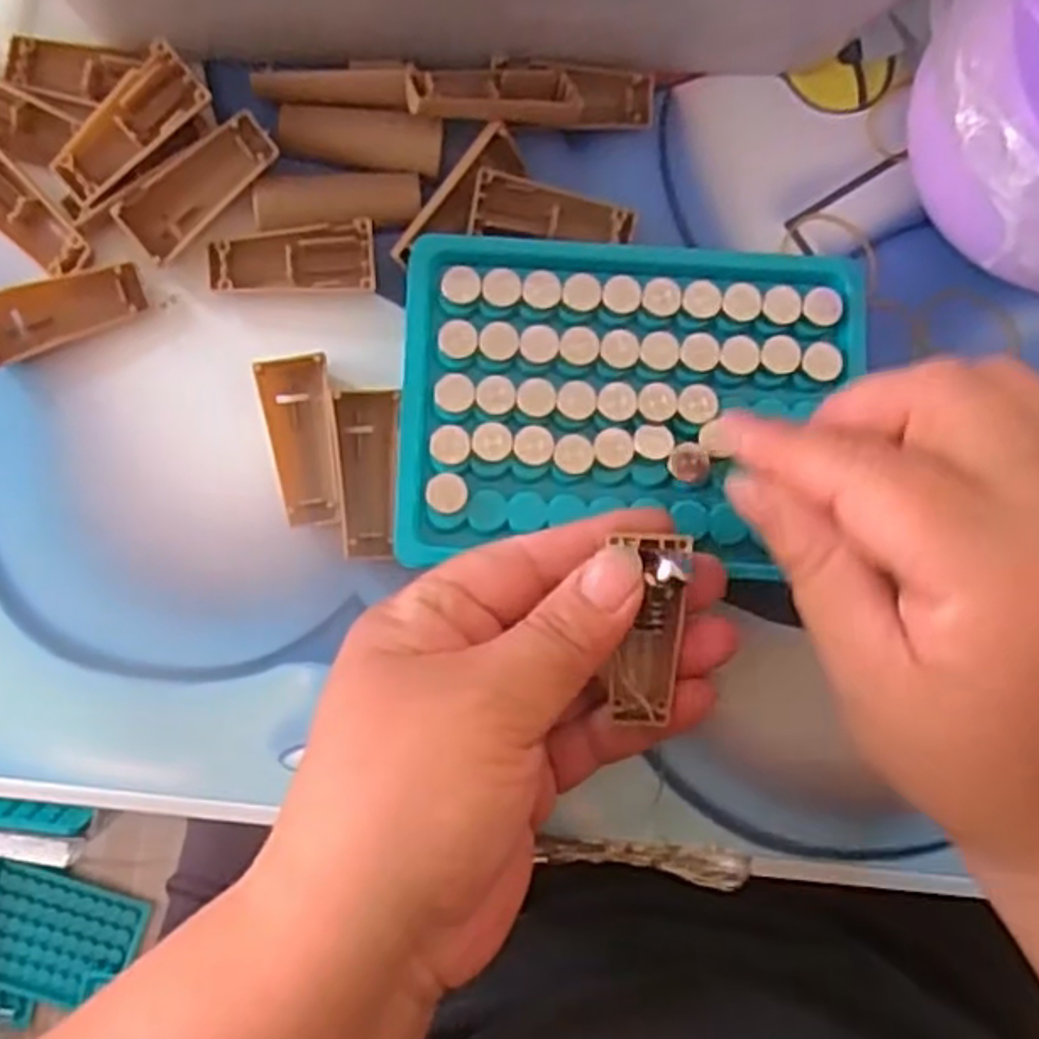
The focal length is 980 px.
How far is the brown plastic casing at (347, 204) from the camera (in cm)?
29.1
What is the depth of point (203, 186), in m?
0.282
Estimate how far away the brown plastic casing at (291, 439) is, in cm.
28.9
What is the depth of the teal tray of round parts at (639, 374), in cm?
28.5
